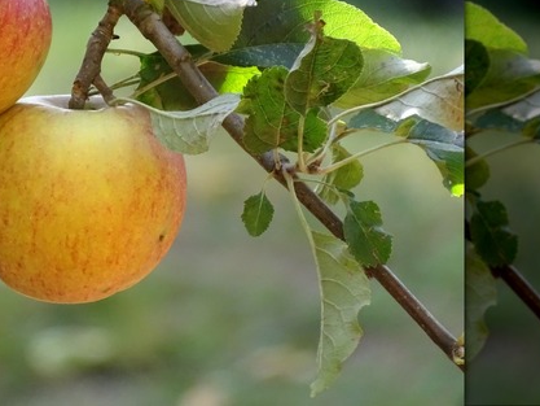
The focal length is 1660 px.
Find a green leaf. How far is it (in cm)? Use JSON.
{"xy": [337, 306], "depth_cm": 54.5}
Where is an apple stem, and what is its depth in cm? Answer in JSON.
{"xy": [95, 61], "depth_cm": 56.3}
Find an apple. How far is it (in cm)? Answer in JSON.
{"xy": [71, 197], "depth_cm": 55.6}
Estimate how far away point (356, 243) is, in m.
0.528
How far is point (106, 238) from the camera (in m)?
0.563
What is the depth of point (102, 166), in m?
0.556
